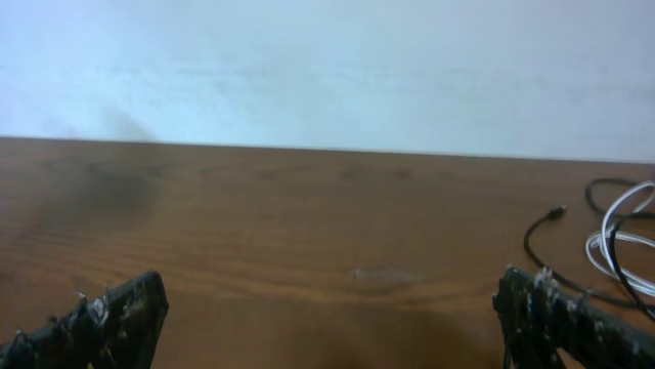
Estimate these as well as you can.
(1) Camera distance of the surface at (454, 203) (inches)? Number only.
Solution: 19.2
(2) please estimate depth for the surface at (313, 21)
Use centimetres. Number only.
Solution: 52.0
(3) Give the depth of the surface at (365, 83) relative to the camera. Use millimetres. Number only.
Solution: 565
